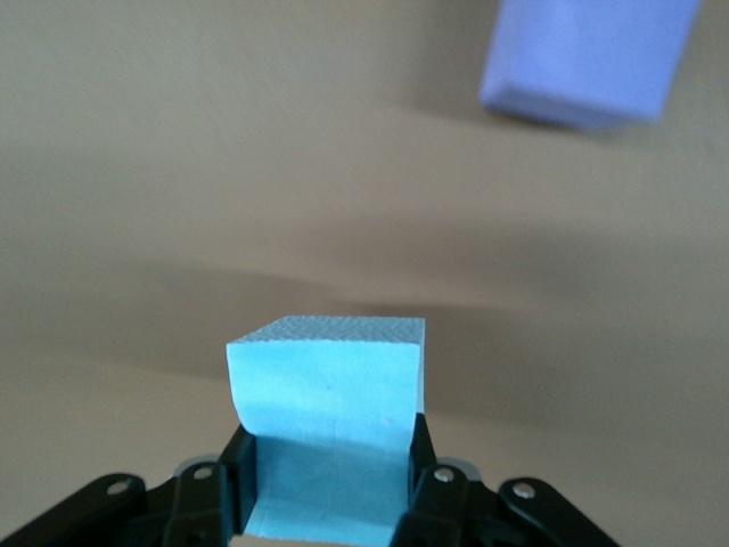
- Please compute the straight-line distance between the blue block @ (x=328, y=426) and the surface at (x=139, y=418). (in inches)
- 8.0in
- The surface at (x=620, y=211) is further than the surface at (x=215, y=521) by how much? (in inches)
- 5.6in
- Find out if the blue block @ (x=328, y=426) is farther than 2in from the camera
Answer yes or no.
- yes
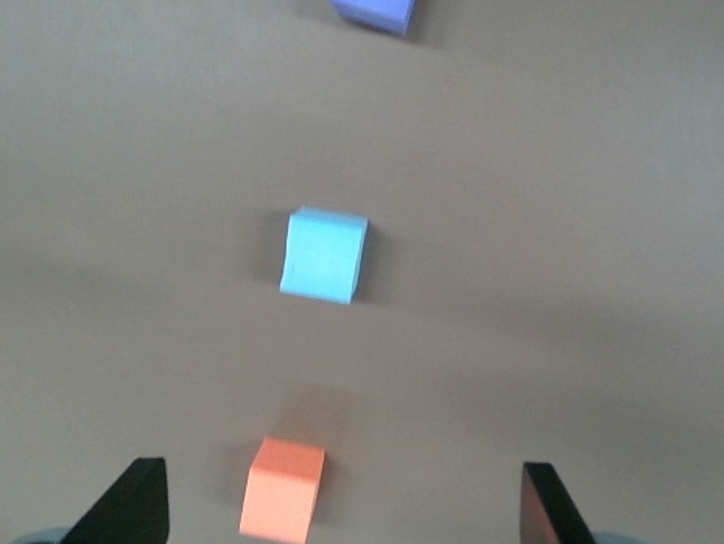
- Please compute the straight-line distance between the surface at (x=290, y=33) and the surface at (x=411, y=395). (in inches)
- 13.4in
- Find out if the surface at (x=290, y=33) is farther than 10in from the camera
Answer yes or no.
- yes
